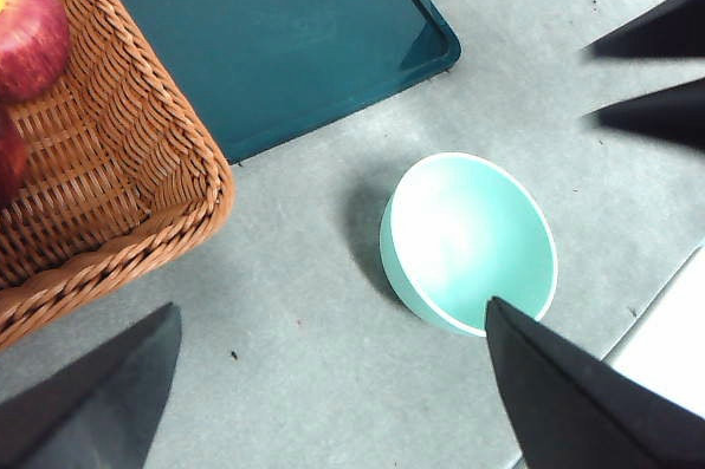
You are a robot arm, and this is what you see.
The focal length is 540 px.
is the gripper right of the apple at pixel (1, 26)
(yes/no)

Yes

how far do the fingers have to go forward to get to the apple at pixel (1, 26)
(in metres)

0.163 metres in the pointing direction.

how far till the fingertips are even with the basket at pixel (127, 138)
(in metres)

It's 0.195 metres.

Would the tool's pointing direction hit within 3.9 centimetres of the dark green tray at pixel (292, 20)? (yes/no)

No

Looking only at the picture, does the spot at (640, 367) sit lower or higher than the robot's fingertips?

The spot at (640, 367) is lower in the picture.

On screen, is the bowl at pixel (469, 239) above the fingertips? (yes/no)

Yes.

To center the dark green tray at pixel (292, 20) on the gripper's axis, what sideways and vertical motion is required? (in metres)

The gripper should go 0.035 metres to the left and 0.045 metres up.

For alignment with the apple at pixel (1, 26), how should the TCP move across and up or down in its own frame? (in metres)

To center the apple at pixel (1, 26) on the tool axis, the gripper moves 0.160 metres to the left and 0.052 metres up.

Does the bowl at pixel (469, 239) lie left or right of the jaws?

My answer: right.

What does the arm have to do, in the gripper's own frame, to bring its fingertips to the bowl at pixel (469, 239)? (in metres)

Measured from the fingertips in gripper coordinates, the bowl at pixel (469, 239) lies 0.100 metres to the right, 0.108 metres down and 0.261 metres forward.

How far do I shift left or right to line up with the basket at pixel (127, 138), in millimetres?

Maybe 121 millimetres to the left.

